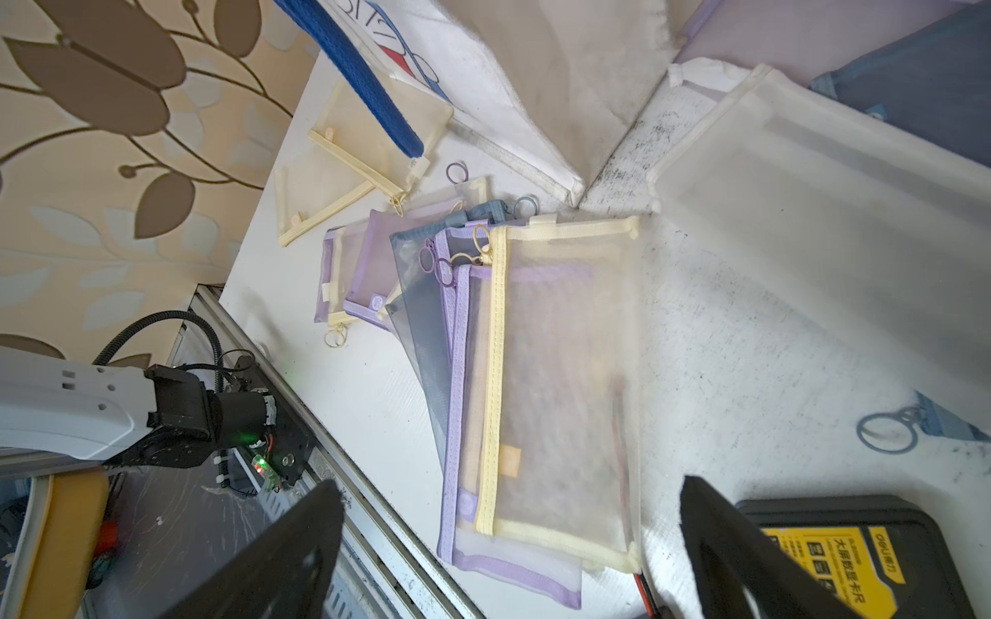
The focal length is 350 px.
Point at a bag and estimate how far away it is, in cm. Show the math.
Location: (559, 460)
Endpoints: (485, 393), (639, 394)
Span in the image = √((639 - 485)² + (394 - 393)²) = 154 px
True span ≈ 12.4 cm
Depth = focal length × true span / span in the image = 350 × 12.4 / 154 = 28.2 cm
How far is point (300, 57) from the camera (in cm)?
62.7
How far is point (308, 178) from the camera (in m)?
0.524
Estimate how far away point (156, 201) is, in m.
0.564
